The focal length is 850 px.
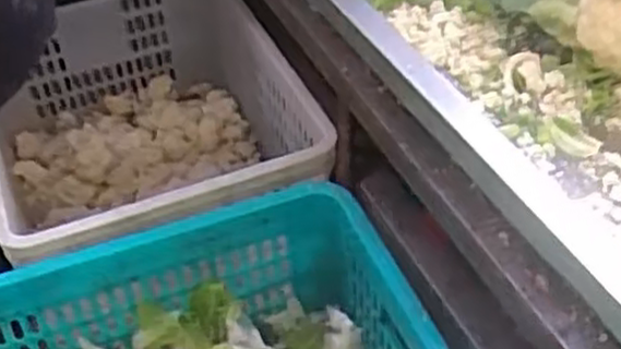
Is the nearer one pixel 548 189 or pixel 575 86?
pixel 548 189

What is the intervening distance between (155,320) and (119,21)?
1.930ft

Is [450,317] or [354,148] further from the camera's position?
[354,148]

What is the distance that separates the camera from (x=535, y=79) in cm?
75.3

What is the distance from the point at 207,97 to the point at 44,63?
24.4cm

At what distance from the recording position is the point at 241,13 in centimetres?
111.4

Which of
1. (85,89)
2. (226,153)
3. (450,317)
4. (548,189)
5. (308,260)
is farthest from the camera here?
(85,89)

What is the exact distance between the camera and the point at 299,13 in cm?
86.3

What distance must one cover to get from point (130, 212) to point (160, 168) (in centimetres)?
28.7

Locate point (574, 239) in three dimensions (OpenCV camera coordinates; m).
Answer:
(0.182, 0.045, 0.582)

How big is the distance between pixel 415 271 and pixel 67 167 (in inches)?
21.18

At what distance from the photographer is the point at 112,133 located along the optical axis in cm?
114.2

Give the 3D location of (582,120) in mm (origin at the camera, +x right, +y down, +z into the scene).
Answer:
(236, -47, 728)

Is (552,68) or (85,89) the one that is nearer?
(552,68)

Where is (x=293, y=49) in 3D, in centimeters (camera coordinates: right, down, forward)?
(-1.9, -13.7, 93.0)

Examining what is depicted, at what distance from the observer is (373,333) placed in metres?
0.840

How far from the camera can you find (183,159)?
1.094 meters

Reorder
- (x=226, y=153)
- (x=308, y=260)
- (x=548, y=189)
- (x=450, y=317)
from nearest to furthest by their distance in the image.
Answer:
1. (x=548, y=189)
2. (x=450, y=317)
3. (x=308, y=260)
4. (x=226, y=153)

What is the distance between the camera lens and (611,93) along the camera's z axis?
2.443 ft

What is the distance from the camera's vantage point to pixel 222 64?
48.98 inches

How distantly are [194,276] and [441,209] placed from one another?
0.303 meters

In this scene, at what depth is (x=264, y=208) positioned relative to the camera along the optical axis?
797 millimetres

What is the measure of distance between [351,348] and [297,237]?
4.94 inches
